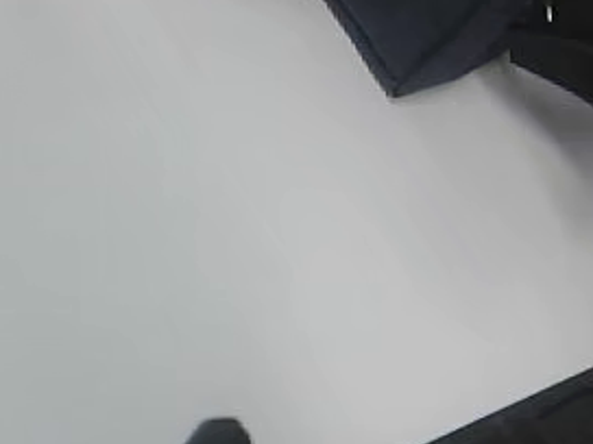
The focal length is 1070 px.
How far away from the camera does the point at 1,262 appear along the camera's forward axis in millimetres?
476

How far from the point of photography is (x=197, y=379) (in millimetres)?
476

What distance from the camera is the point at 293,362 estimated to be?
1.595 feet

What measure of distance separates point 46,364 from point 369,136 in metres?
0.186

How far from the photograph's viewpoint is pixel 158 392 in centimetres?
47.1

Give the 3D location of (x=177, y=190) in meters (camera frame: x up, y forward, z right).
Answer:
(0.015, 0.500, -0.055)

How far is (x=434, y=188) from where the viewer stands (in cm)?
52.5

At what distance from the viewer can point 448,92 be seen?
1.778 ft

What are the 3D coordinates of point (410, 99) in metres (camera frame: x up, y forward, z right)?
(0.062, 0.537, 0.058)

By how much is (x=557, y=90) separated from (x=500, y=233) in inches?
3.47

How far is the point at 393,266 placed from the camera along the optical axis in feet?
1.669

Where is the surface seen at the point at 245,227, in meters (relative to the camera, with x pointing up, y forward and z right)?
(-0.003, 0.501, -0.024)

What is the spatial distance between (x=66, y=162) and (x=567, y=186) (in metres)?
0.247

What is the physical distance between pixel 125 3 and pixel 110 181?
0.092 metres

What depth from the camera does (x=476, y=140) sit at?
53.7 centimetres

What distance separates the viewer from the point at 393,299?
50.4cm

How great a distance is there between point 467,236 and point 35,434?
0.218 m

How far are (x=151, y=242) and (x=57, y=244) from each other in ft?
0.134
